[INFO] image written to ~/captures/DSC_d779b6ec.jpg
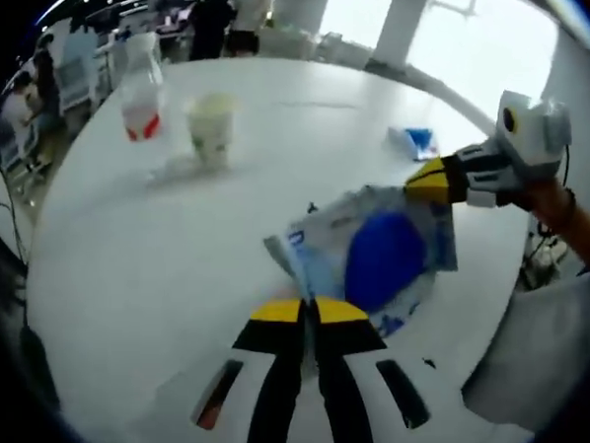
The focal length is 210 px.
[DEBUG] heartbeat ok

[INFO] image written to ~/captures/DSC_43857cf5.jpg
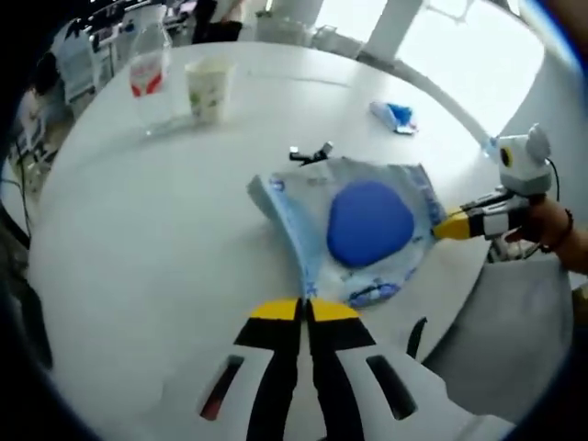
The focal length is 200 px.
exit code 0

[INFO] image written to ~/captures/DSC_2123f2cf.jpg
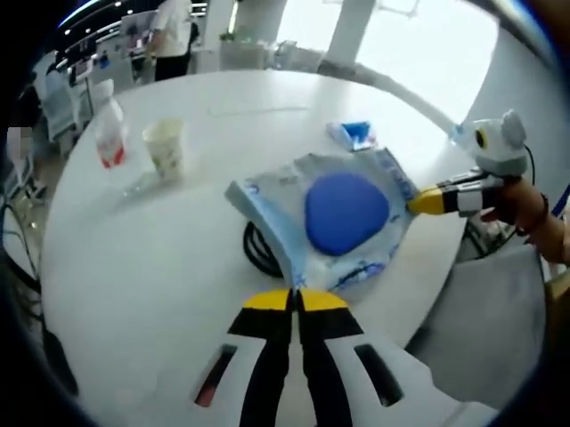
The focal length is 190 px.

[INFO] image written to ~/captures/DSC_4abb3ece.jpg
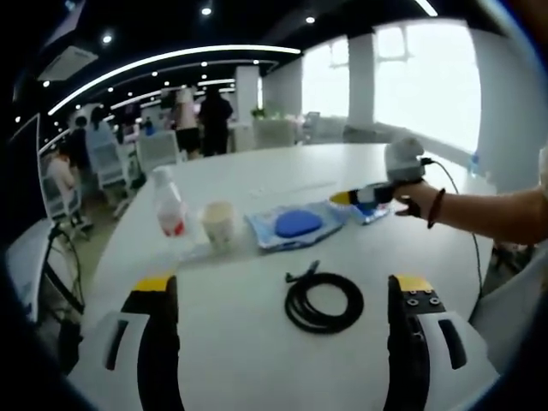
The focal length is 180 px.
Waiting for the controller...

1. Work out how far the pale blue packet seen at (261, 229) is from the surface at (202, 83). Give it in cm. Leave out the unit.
680.1
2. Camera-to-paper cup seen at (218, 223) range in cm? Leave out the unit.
28.0
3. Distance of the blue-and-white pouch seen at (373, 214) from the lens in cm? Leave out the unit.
41.5
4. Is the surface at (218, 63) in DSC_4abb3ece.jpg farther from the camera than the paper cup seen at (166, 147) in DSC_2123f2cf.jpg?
yes
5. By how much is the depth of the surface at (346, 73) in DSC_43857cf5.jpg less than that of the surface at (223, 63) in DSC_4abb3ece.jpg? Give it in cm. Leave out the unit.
343.9
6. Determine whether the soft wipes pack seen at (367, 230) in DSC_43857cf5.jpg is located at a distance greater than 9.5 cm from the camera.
yes
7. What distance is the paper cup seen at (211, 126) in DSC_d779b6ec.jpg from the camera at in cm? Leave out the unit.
19.2
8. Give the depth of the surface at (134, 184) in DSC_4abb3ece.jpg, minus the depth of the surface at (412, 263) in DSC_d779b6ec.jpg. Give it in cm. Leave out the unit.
176.8
